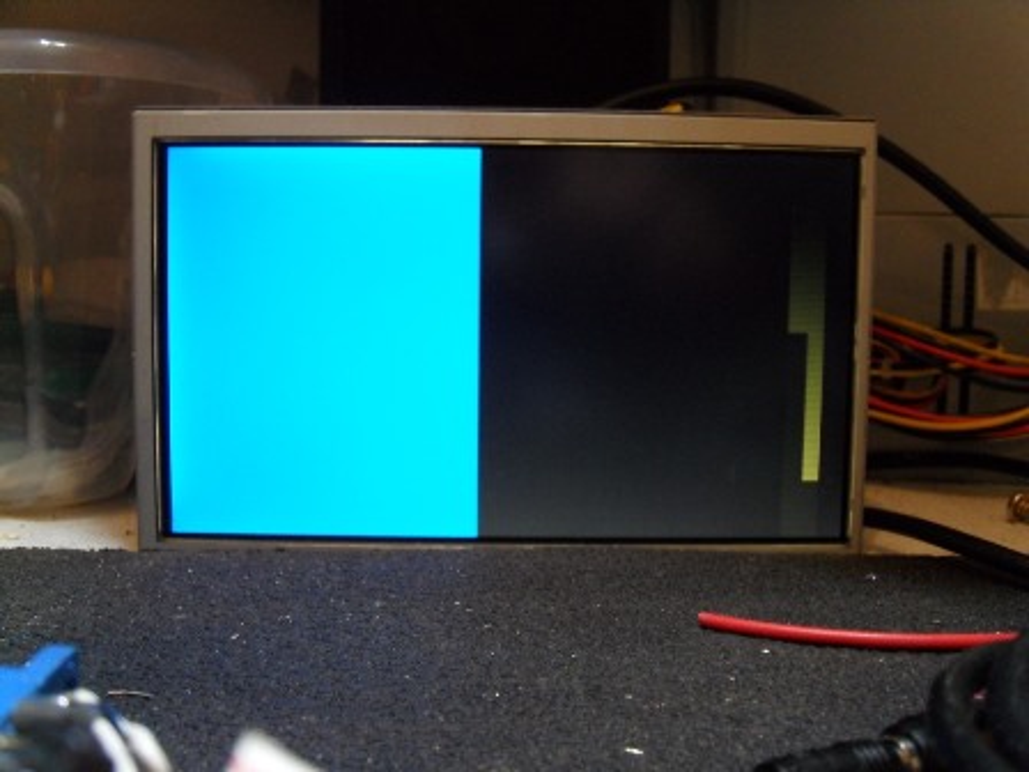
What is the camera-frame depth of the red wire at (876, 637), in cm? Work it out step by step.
Opposite edges: (699, 623), (1004, 641)
Actual size parallel to the image plane ≈ 5.5 cm
Size in the image = √((1004 - 699)² + (641 - 623)²) = 306 px
Focal length ≈ 1160 px
Depth = focal length · actual size / size in the image = 1160 · 5.5 / 306 = 20.8 cm
